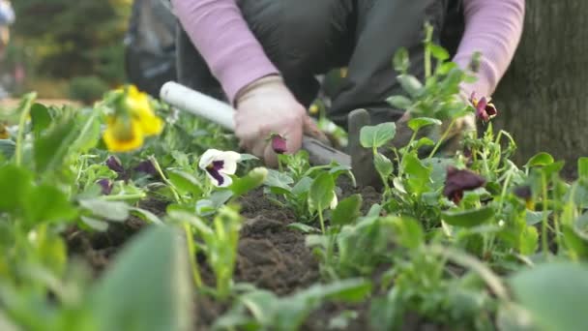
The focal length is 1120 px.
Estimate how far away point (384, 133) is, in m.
1.22
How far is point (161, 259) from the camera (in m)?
0.68
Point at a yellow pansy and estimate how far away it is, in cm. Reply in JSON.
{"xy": [131, 121], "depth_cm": 87.2}
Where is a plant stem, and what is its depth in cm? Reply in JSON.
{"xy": [544, 216], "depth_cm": 97.9}
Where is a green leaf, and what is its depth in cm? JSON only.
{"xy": [54, 145], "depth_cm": 87.7}
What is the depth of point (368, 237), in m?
0.93
